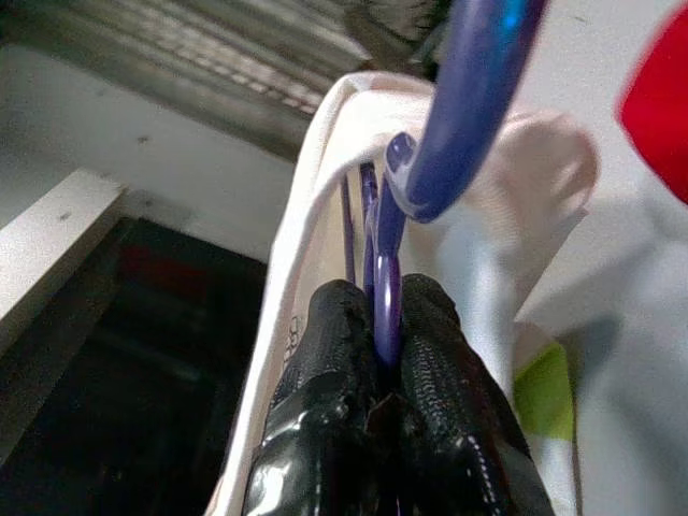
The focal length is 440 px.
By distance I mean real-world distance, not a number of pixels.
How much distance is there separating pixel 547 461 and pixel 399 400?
0.690ft

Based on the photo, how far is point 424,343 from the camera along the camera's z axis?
0.225ft

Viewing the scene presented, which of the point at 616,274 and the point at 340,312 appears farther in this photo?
the point at 616,274

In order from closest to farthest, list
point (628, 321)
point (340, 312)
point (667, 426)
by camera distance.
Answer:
point (340, 312)
point (667, 426)
point (628, 321)

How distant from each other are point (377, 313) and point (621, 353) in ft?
0.67

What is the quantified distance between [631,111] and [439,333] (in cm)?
21.7

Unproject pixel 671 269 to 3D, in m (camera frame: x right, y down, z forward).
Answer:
(0.159, 0.006, 0.212)

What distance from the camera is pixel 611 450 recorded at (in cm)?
20.7

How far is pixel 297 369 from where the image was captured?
66mm

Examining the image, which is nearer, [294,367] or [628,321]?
[294,367]

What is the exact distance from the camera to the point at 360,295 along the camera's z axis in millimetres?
82

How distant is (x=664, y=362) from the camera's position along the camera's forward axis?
0.650ft

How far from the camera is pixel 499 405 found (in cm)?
6.1

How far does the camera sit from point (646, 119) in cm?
21.0

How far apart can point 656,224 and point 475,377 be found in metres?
0.22

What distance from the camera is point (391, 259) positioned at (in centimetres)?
7.5

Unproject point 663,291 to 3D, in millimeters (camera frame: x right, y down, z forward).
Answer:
(155, 17, 212)

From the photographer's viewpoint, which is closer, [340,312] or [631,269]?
[340,312]

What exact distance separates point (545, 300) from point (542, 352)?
0.04 metres

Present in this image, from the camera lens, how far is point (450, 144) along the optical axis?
5.6cm

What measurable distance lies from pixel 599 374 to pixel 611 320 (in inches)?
1.17

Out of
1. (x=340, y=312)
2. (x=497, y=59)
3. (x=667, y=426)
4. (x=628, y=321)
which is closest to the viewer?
(x=497, y=59)

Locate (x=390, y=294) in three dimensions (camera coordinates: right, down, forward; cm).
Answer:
(0.7, 0.6, 7.2)
